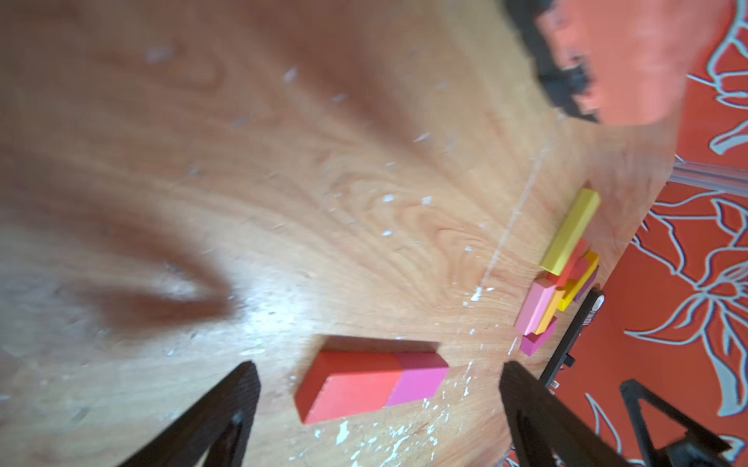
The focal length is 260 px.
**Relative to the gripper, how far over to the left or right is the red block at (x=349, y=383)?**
15 millimeters left.

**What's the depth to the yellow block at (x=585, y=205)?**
269 millimeters.

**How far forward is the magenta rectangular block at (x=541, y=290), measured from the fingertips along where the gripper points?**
163 millimeters.

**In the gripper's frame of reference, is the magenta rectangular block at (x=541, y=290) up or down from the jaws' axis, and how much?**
100 millimeters down.

